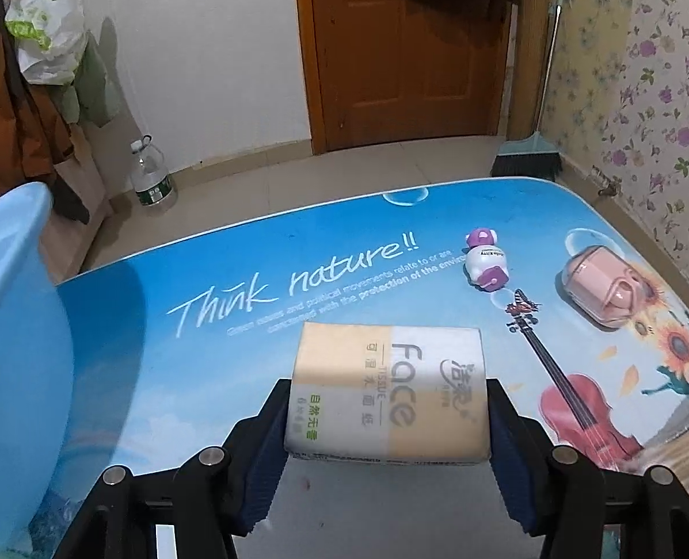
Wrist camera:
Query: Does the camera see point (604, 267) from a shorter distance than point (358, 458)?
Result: nope
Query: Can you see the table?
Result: yep
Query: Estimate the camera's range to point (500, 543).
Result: Maybe 92 millimeters.
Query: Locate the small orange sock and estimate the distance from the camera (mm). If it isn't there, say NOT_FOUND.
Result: NOT_FOUND
